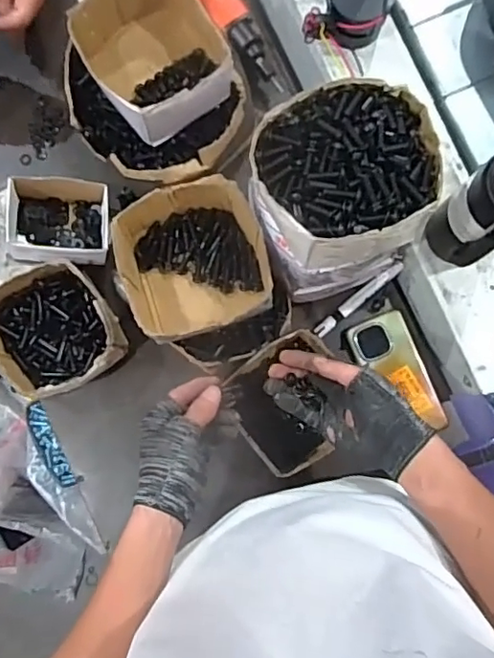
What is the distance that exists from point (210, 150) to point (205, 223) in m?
0.11

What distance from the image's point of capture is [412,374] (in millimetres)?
722

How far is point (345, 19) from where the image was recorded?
67.3 centimetres

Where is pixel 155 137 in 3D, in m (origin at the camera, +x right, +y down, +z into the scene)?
(-0.108, -0.226, 0.677)

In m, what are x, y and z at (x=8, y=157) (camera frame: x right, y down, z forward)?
(-0.327, -0.234, 0.781)

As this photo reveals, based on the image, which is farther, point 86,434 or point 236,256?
point 86,434

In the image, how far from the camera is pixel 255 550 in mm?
449

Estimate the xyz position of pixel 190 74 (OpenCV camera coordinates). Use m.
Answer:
(-0.067, -0.302, 0.687)

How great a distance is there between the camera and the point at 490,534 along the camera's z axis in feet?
1.47

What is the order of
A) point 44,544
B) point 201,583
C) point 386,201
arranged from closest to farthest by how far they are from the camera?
point 201,583 < point 386,201 < point 44,544

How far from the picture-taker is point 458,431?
27.98 inches

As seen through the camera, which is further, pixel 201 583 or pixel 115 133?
pixel 115 133

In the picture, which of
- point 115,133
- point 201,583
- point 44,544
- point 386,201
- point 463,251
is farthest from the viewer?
point 44,544

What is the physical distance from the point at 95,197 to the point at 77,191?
0.075 ft

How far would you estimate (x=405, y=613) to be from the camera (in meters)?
0.35

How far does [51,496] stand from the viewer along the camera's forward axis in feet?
3.44

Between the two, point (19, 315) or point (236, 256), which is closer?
point (236, 256)

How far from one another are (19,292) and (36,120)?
0.869 feet

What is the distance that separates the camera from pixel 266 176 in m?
0.51

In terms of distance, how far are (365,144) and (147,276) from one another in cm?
28.6

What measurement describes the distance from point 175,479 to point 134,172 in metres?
0.38

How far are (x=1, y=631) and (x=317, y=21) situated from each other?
181.8cm

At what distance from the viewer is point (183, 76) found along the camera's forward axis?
2.257ft
